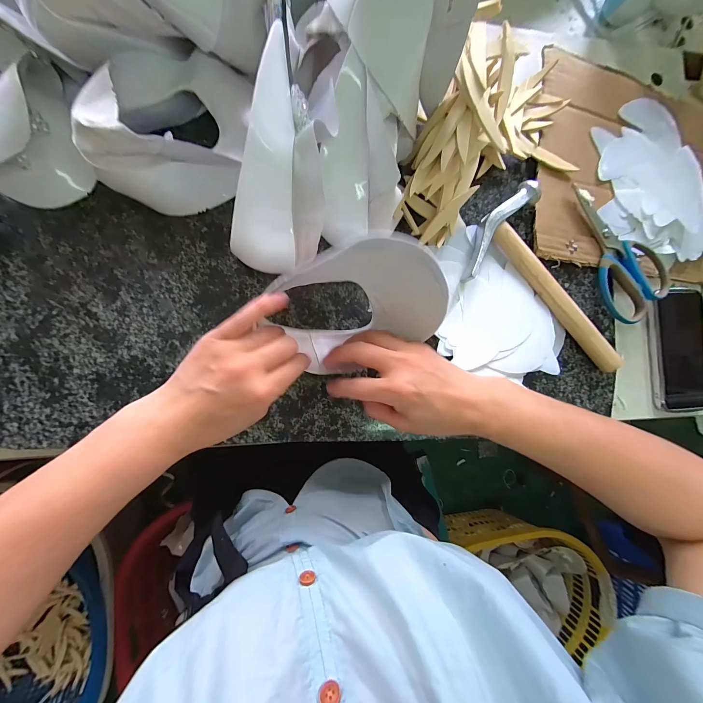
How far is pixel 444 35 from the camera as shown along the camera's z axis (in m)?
0.239

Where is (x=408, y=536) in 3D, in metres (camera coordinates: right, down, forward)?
(0.047, 0.152, 0.243)

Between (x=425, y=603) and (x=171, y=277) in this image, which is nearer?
(x=425, y=603)

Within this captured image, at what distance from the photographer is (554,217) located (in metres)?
0.363

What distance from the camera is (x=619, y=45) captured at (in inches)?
17.18

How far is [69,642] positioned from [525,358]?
1144 mm

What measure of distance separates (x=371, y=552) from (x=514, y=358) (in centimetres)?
25.0

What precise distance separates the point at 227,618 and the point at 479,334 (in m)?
0.334

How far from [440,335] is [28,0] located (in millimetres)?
430

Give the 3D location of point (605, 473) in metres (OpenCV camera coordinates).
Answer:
(0.204, 0.098, 0.237)

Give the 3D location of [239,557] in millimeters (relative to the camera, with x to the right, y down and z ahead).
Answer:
(-112, 205, 294)

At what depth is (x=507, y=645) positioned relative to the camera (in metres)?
0.165

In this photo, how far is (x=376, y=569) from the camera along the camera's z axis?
0.216m

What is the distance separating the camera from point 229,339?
0.756 ft

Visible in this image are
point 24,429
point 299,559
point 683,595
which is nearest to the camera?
point 683,595

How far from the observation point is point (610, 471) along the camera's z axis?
0.234m

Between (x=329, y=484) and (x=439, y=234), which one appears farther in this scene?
(x=329, y=484)

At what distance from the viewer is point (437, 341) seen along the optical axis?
341 millimetres

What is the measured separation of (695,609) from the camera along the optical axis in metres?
0.175

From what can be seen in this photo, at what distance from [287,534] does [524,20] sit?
29.73 inches

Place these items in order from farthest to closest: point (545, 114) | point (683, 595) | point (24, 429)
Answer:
point (545, 114) > point (24, 429) > point (683, 595)

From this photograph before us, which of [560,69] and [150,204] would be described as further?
[560,69]

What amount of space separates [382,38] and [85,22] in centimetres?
22.8
